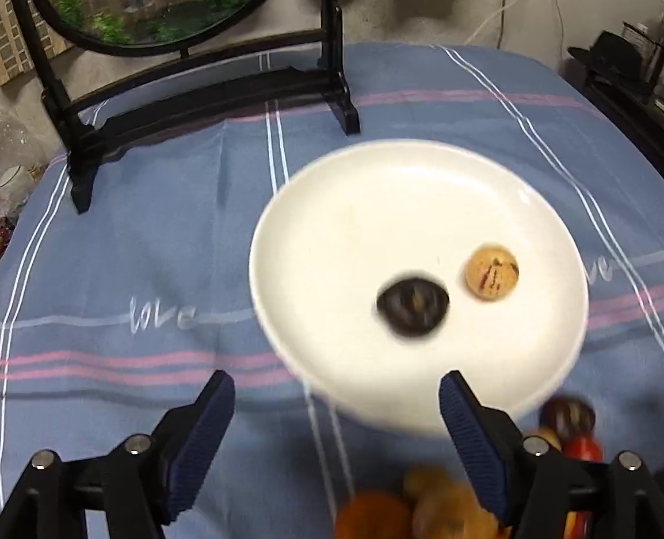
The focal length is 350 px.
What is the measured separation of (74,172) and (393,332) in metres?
0.395

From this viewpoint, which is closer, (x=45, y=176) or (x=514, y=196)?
(x=514, y=196)

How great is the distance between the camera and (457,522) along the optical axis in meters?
0.133

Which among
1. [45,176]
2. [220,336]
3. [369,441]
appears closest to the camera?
[369,441]

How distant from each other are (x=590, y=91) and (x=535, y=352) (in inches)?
47.15

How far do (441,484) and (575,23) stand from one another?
4.776ft

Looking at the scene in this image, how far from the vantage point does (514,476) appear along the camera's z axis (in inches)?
2.41

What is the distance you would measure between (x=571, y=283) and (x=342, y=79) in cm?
32.4

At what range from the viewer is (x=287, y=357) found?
7.81 inches

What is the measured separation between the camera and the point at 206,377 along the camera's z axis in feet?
0.723

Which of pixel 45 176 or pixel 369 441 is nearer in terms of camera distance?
pixel 369 441

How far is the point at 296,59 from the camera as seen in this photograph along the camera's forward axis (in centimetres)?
50.3

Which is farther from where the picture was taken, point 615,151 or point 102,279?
point 615,151

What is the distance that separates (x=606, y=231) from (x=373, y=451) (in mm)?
306

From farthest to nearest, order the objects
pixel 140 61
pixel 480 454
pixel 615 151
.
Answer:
1. pixel 140 61
2. pixel 615 151
3. pixel 480 454

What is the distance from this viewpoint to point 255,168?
35.0 centimetres

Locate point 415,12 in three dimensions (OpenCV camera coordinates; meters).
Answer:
(0.249, -0.780, 0.839)

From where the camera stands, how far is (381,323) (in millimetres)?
239

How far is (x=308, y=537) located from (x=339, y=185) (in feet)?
0.880

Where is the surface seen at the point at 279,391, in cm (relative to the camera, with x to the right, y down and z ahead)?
(-3.4, 7.9, 21.9)

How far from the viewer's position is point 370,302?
249 mm

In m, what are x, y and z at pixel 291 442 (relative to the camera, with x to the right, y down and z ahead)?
(-0.025, 0.107, 0.199)

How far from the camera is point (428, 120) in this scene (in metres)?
0.381
